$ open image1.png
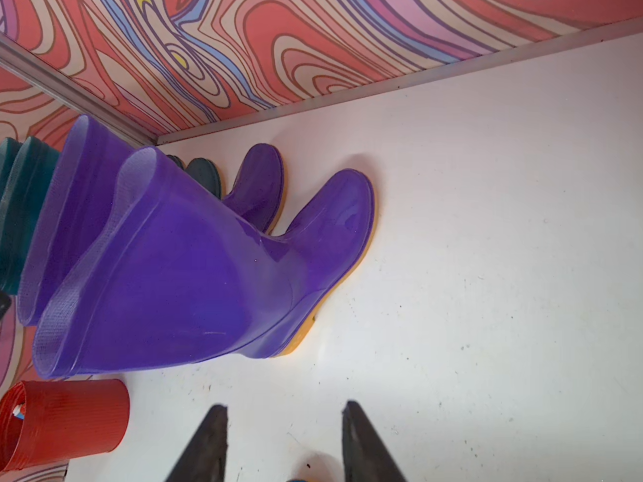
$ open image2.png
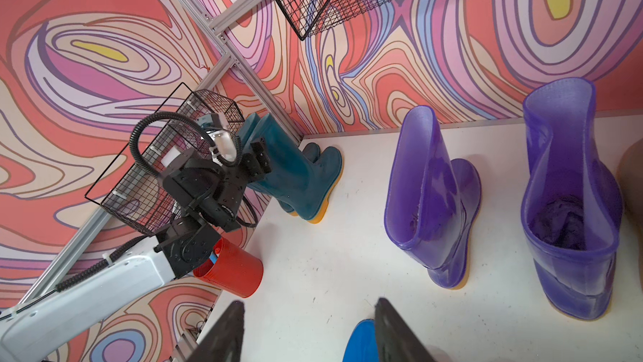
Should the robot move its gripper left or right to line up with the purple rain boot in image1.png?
left
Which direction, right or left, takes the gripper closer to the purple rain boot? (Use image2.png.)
right
